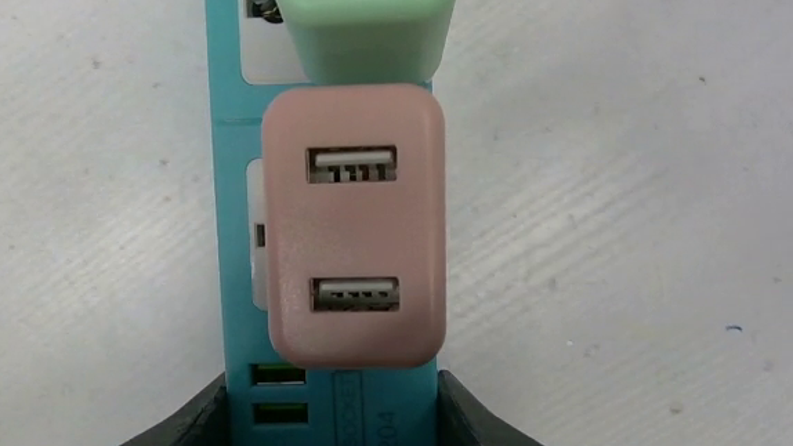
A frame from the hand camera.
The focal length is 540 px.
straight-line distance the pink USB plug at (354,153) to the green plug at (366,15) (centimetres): 1.9
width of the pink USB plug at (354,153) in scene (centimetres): 2.6
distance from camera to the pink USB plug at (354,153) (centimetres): 7.7
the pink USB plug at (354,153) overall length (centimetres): 4.0
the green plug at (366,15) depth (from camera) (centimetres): 7.4
